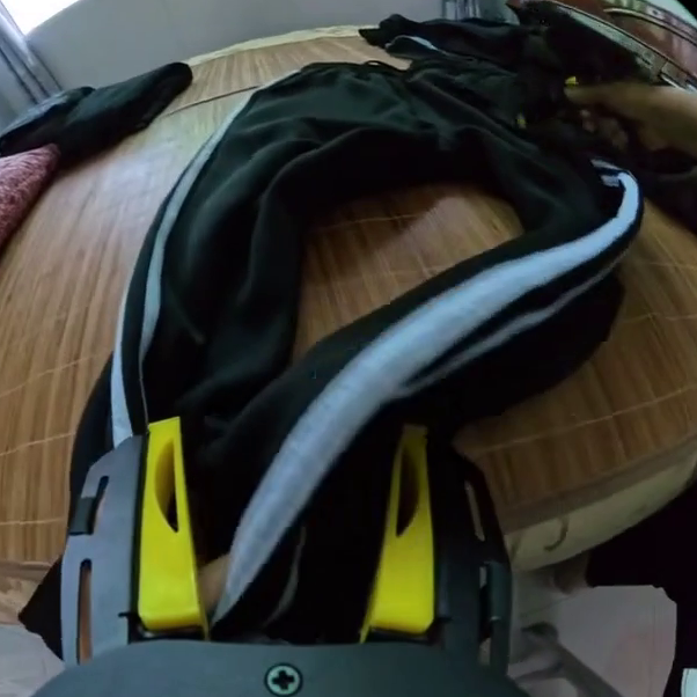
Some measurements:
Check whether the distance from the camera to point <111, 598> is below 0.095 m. Yes.
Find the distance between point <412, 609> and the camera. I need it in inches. 2.2 in.
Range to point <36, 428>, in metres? 0.208 m.
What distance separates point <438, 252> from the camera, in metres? 0.293 m.
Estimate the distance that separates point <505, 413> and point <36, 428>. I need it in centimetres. 40.1 cm.
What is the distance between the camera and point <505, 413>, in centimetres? 21.3 cm.
